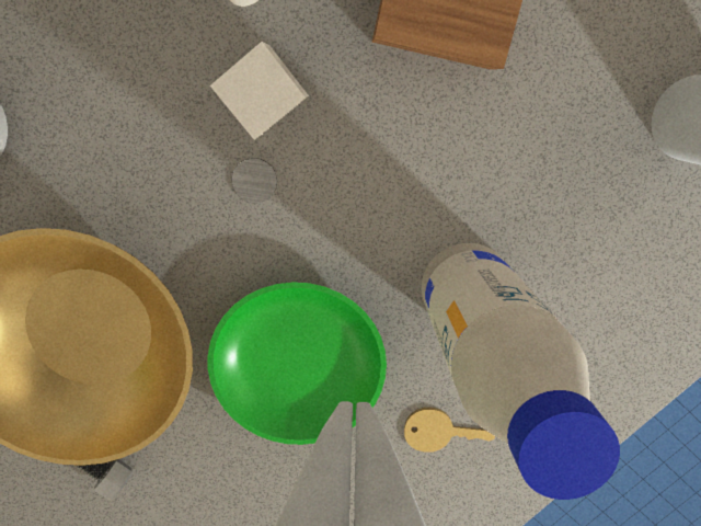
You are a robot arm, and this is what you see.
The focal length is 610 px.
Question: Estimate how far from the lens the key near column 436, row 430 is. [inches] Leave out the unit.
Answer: 13.8

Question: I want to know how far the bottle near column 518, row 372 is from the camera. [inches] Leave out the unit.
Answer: 7.9

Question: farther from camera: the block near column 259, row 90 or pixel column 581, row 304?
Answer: pixel column 581, row 304

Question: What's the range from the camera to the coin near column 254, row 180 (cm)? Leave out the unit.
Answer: 30.7

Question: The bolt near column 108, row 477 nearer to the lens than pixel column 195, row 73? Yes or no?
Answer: no

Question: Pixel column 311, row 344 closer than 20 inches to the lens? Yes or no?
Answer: yes

